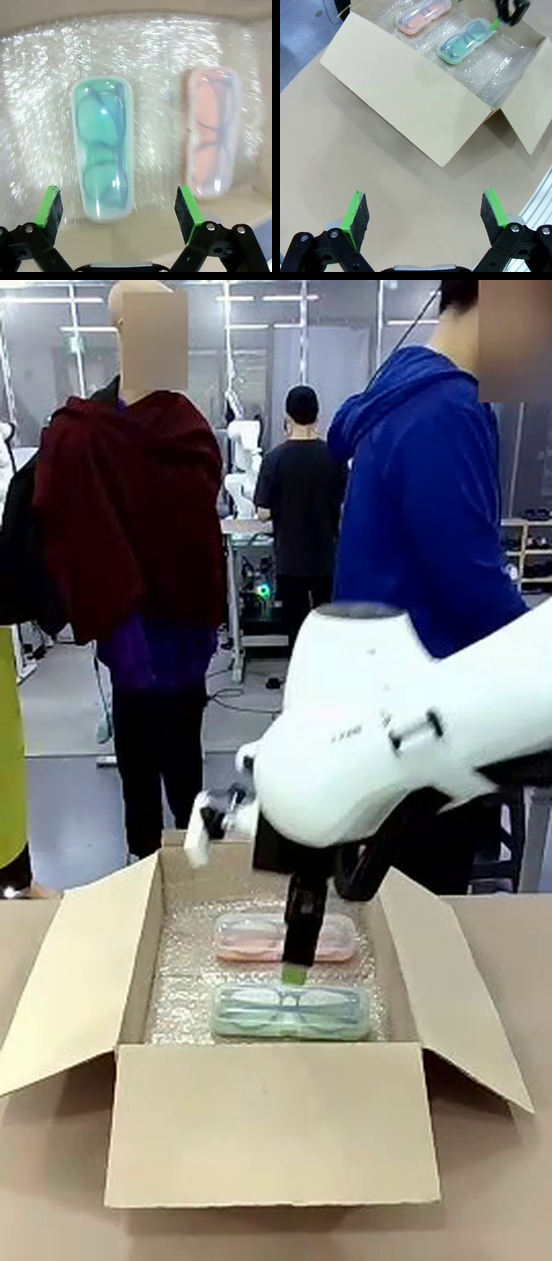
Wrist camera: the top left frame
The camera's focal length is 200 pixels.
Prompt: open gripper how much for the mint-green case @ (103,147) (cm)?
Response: 6.3

